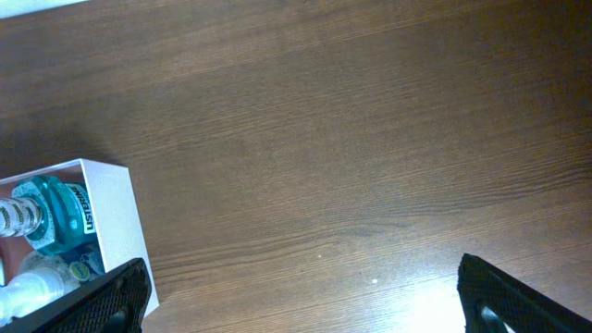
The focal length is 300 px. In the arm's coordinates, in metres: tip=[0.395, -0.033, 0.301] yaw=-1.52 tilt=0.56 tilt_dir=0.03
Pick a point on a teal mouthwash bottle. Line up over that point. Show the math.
Teal mouthwash bottle: pixel (46, 214)
Going straight down, the gripper lands at: (291, 222)
Error right in the picture ~ -0.230 m
Error up in the picture ~ 0.012 m
Picture right, in the arm's axes = (cos(yaw), sin(yaw)) = (cos(-1.52), sin(-1.52)) = (0.051, -0.999)
Picture up, in the arm's axes = (-sin(yaw), cos(yaw)) = (0.999, 0.051)
Move = error right * picture right + error up * picture up = -0.230 * (0.051, -0.999) + 0.012 * (0.999, 0.051) = (0.000, 0.230) m
Target = tip + move = (0.395, -0.033) + (0.000, 0.230) = (0.395, 0.197) m
Length of the move = sqrt(0.000**2 + 0.230**2) = 0.230 m
Lined up to begin with (within 0.02 m)? 0.230 >= 0.02, so no
